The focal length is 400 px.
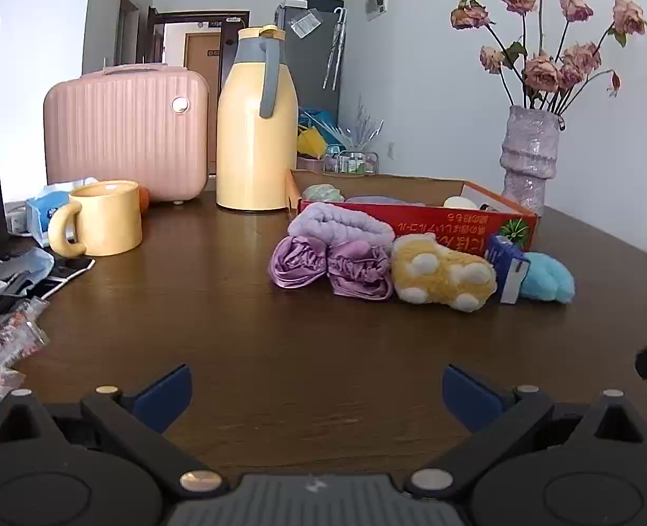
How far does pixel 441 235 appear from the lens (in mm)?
474

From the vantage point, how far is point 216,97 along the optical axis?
15.133ft

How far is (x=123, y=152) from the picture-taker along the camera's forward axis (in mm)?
590

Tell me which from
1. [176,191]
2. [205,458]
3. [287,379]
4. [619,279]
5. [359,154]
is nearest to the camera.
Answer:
[205,458]

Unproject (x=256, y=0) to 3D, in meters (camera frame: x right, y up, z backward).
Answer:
(-0.802, 3.203, -3.998)

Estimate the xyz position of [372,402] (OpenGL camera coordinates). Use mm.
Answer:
(32, -91, -246)

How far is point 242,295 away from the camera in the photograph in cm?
37.3

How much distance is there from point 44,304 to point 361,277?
30.7cm

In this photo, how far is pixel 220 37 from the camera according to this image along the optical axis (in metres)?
4.389

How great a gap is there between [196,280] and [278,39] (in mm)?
388

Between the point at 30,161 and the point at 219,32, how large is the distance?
316.0 centimetres

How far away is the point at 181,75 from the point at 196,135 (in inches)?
4.25

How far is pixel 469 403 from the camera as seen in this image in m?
0.110

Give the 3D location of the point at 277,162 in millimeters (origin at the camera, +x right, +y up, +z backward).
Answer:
(-75, 165, -628)

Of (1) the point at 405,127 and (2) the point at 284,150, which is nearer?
(2) the point at 284,150

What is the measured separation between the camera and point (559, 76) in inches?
22.40

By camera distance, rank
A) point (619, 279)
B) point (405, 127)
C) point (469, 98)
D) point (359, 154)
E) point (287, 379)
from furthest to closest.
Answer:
1. point (359, 154)
2. point (405, 127)
3. point (469, 98)
4. point (619, 279)
5. point (287, 379)

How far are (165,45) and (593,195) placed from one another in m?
5.072

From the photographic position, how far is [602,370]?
0.278 metres

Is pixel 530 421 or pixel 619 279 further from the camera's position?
pixel 619 279

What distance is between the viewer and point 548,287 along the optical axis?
38.1 cm

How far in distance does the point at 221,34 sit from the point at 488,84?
13.615 feet
